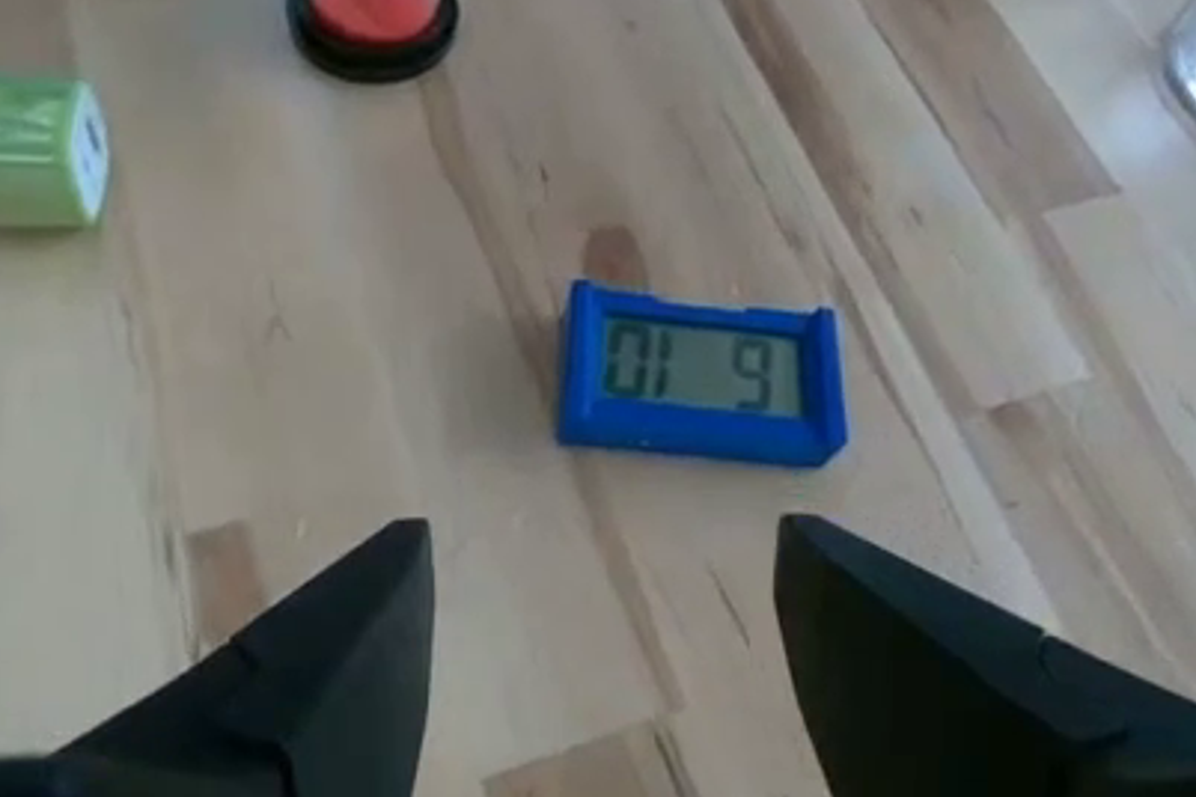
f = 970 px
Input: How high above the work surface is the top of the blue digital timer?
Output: Around 0.6 in
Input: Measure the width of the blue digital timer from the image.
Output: Around 1.3 in
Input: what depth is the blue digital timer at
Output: Around 8.4 in
